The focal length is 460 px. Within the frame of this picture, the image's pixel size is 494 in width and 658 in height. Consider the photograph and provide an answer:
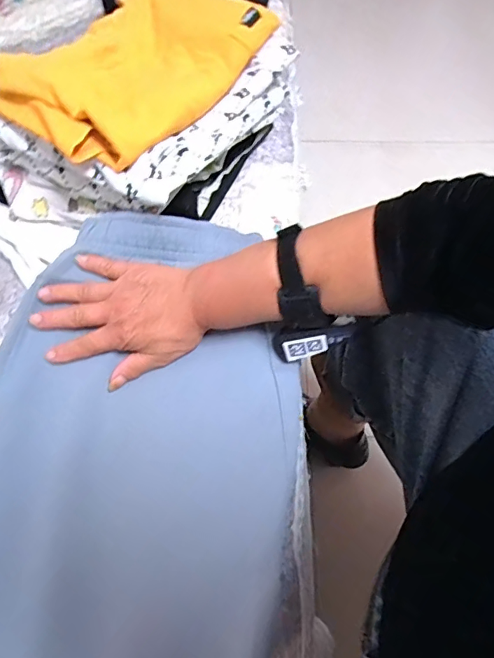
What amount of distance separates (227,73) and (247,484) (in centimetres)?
42.6

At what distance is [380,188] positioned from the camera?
3.726 ft

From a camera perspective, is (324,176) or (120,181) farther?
(324,176)

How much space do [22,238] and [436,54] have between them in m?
1.754

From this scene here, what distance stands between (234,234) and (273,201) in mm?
113

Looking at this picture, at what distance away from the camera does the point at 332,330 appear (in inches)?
16.03

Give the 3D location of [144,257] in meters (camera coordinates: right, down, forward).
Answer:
(-0.105, -0.073, 0.467)

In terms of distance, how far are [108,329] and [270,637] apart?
0.973 feet

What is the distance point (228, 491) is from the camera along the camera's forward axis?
16.52 inches

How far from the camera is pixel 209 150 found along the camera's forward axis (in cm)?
47.6

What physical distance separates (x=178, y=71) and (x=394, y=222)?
316 millimetres

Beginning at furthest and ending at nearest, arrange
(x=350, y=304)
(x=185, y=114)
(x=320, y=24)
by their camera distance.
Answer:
(x=320, y=24) → (x=185, y=114) → (x=350, y=304)

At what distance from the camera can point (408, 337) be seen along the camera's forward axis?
0.454 meters

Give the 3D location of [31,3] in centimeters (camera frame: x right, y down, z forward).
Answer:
(-35.6, -53.6, 75.1)

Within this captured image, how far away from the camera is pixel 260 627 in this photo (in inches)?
14.34

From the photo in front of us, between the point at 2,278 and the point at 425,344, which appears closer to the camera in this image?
the point at 425,344

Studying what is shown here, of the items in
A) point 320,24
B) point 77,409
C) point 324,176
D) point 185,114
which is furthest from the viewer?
point 320,24

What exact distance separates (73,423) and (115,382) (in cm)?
5.3

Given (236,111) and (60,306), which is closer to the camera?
(60,306)

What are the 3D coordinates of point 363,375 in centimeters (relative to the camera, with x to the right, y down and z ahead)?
(12.6, 5.1, 50.1)

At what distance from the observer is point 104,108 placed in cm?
44.8

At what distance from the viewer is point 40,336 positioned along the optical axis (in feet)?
1.433

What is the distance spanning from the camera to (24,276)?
50.3cm
